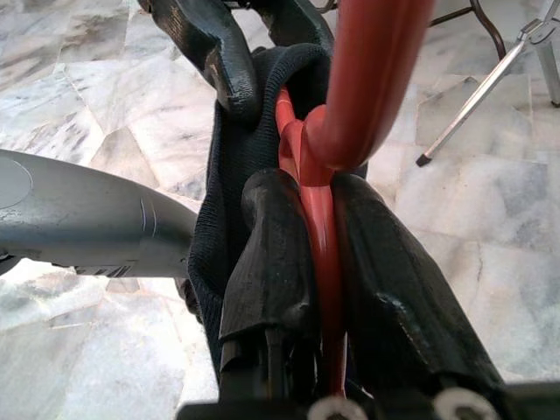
Operator: What is the distance between the camera and the spot at [21, 328]?
Robot: 93 cm
Operator: How far is the spot at [283, 224] from where the picture was taken?
Robot: 7 cm
Operator: What's the camera depth reading for the spot at [150, 392]?
Robot: 79 cm
Operator: The spot at [256, 395] or the spot at [15, 305]: which one is farther away from the camera?
Robot: The spot at [15, 305]
Operator: What's the distance from my viewpoint to the spot at [99, 255]?
Robot: 30 cm
